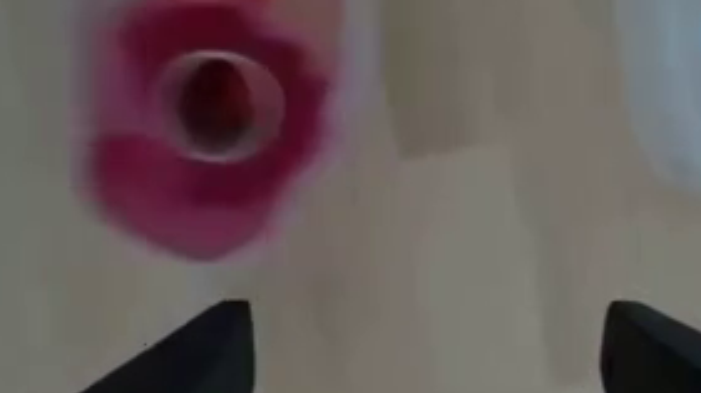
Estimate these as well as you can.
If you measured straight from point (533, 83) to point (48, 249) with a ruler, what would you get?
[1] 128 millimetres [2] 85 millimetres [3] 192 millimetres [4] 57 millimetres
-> 3
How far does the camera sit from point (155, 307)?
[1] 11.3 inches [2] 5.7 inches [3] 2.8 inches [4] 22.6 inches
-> 1
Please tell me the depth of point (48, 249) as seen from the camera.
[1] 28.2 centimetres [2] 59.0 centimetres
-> 1
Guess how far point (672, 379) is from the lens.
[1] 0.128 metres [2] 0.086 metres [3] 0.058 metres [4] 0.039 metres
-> 2
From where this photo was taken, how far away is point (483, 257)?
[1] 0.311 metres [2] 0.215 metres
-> 1
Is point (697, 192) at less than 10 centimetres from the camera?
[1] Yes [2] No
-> 2
